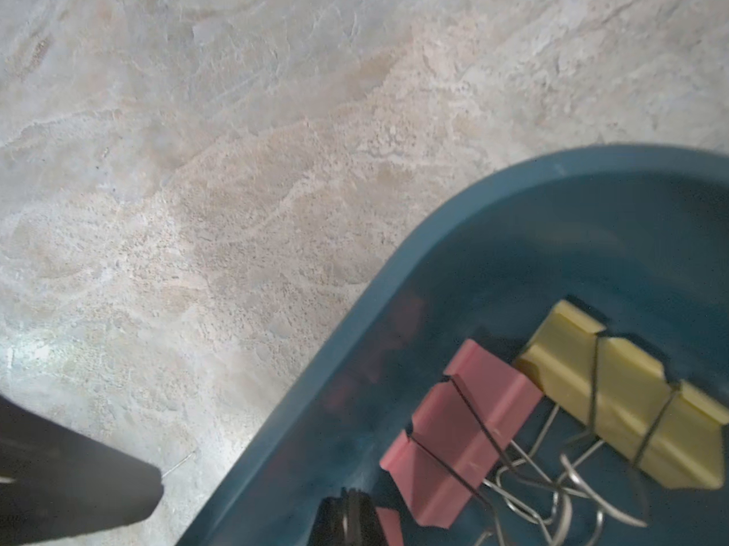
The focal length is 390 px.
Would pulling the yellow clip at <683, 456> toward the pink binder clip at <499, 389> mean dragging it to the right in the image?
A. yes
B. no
B
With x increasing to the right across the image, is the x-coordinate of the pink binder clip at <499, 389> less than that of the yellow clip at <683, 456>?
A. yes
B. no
A
